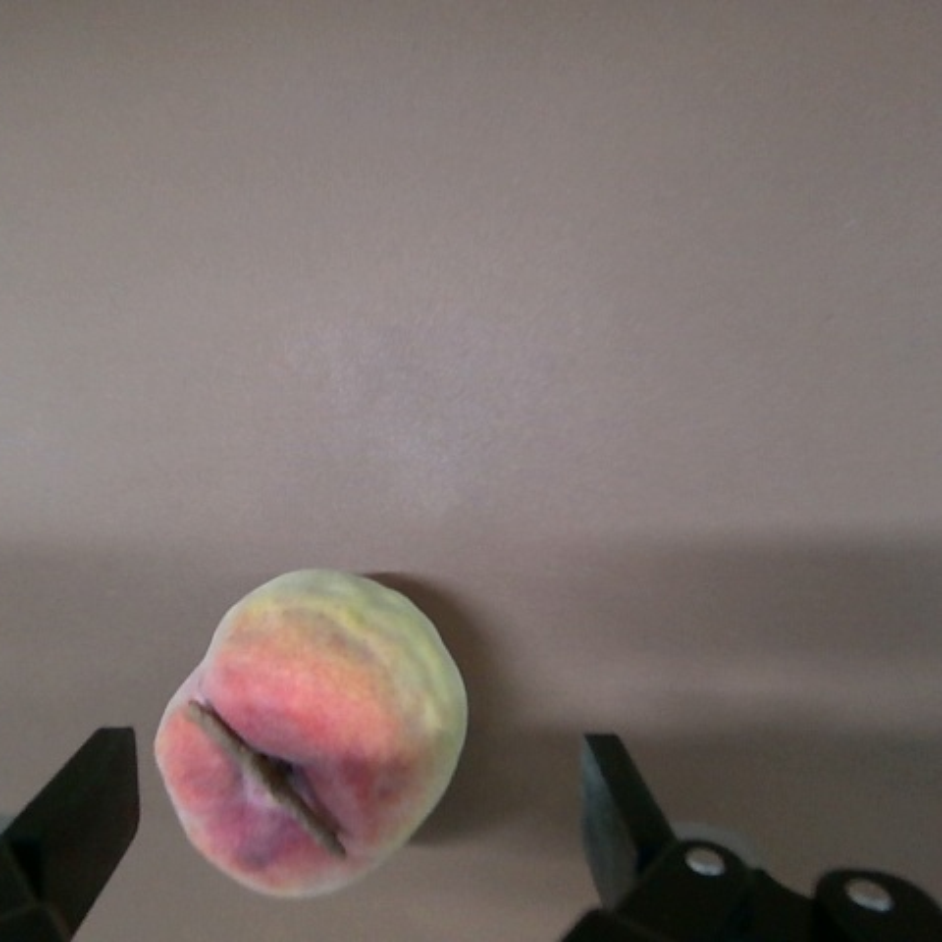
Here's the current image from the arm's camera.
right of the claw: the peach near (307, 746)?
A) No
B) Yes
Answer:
A)
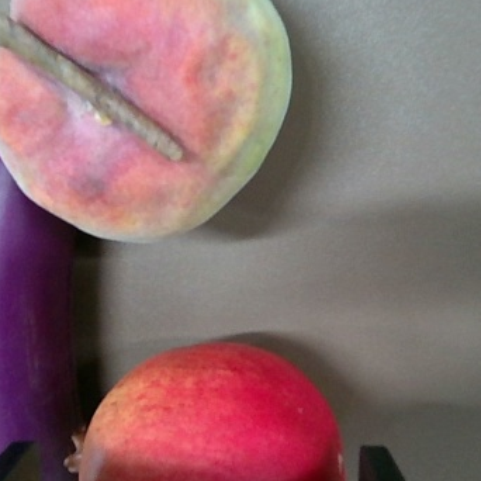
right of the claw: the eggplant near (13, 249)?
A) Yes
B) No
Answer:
B)
